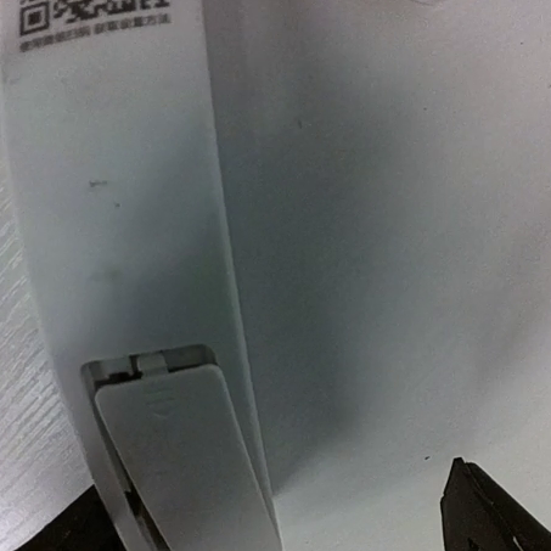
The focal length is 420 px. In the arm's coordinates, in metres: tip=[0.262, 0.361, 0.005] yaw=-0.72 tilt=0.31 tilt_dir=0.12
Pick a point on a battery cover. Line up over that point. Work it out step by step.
Battery cover: at (183, 468)
Spot straight below the gripper: (276, 472)
Error right in the image ≈ -0.021 m
Error up in the image ≈ 0.023 m
Image right, in the arm's axes = (cos(yaw), sin(yaw)) = (cos(-0.72), sin(-0.72)) = (0.752, -0.659)
Image up, in the arm's axes = (-sin(yaw), cos(yaw)) = (0.659, 0.752)
Move = error right × image right + error up × image up = -0.021 × (0.752, -0.659) + 0.023 × (0.659, 0.752) = (-0.001, 0.031) m
Target = tip + move = (0.262, 0.361) + (-0.001, 0.031) = (0.261, 0.392) m
Distance to move = √((-0.001)² + 0.031²) = 0.031 m
Lined up to begin with (within 0.02 m)? 0.031 ≥ 0.02, so no
